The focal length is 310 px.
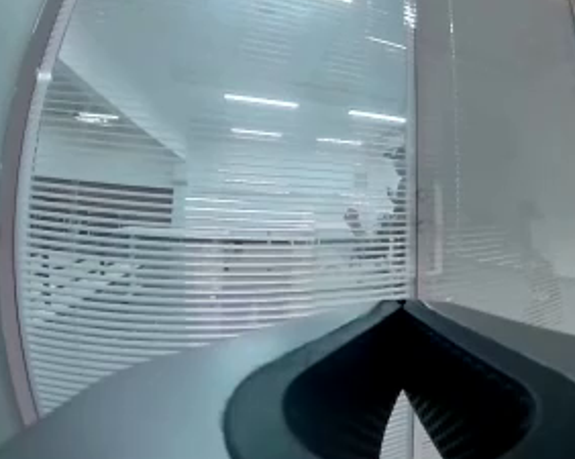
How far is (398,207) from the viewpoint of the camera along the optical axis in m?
0.91

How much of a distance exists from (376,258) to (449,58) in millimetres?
786

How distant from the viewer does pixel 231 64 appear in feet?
2.68

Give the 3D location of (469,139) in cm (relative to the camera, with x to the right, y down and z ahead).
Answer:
(64.4, -31.2, 93.5)

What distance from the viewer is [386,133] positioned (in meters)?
0.89

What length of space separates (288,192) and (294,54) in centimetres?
41.3

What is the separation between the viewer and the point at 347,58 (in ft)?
2.81

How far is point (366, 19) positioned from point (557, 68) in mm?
1103

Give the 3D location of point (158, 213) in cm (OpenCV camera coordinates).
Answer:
(-33.3, -3.4, 82.6)

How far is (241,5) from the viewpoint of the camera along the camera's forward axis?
2.632 feet

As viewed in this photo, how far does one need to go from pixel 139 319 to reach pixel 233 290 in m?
0.26

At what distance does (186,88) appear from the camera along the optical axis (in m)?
0.81

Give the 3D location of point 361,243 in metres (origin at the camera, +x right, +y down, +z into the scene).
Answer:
(0.214, 0.046, 0.902)

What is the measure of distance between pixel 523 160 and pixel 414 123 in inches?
21.65

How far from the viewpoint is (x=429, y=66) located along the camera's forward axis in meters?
0.89

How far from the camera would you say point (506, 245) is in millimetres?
985

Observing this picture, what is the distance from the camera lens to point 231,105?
0.83m

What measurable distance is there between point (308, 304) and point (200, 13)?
0.89 meters
